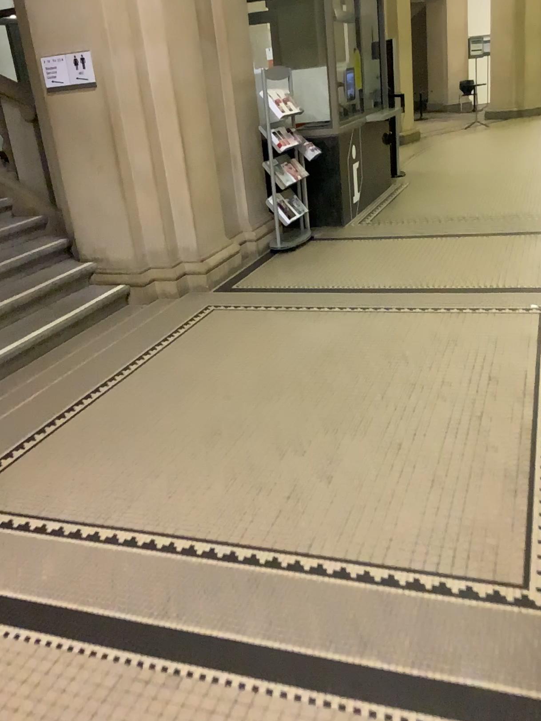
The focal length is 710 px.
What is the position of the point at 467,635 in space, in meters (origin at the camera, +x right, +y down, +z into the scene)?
(0.56, 0.78, 2.02)

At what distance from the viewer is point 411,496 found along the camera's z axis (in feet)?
8.80

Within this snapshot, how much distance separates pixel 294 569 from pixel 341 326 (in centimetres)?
234

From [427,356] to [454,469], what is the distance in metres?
1.20

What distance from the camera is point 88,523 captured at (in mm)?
2752

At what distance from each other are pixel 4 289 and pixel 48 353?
0.69m

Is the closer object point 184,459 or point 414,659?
point 414,659

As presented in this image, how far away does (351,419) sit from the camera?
3316 millimetres

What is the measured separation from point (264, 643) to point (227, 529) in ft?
1.97

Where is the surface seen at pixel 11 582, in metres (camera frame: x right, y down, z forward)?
(-0.89, 0.77, 2.48)

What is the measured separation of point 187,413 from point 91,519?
35.9 inches

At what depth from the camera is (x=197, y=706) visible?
6.23 feet

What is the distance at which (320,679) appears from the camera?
6.33 ft

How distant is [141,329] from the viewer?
479cm

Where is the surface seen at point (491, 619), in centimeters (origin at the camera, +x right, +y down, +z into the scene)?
(64, 75, 206)

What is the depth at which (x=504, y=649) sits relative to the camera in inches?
77.0

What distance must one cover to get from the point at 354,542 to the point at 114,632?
837mm

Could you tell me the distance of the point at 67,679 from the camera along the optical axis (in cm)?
204

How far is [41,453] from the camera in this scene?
10.9 ft
